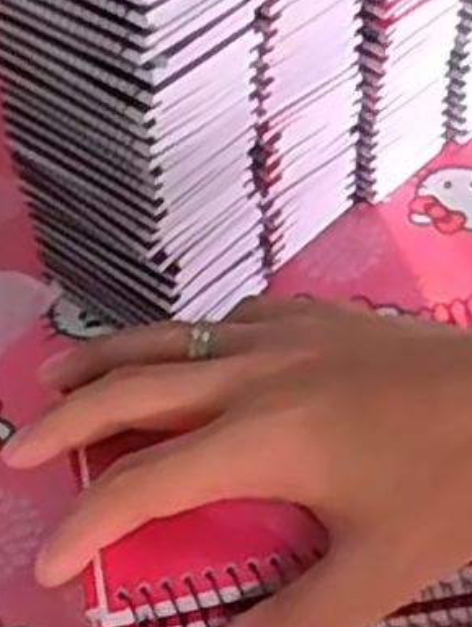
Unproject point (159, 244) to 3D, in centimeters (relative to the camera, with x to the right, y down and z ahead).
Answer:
(-4.6, -4.2, 66.5)

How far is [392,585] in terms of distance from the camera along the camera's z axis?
299 mm

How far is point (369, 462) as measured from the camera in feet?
0.995

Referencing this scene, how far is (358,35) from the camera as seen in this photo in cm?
71.4

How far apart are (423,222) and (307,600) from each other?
1.824 ft

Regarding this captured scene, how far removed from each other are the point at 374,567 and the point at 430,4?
532 millimetres

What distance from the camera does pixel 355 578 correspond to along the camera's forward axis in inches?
11.83

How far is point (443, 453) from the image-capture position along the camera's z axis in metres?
0.302

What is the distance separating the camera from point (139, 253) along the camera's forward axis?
2.227ft

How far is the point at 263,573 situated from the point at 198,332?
0.080 metres

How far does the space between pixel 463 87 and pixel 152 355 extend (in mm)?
566

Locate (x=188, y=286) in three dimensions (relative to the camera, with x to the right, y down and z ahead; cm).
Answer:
(-3.0, -1.7, 70.9)

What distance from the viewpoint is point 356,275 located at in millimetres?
794

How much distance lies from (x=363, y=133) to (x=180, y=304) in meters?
0.191

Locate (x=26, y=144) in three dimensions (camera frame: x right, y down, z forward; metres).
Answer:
(-0.130, -0.105, 0.687)

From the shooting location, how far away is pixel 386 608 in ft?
0.980

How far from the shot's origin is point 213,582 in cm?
32.0

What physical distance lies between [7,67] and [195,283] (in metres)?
0.179
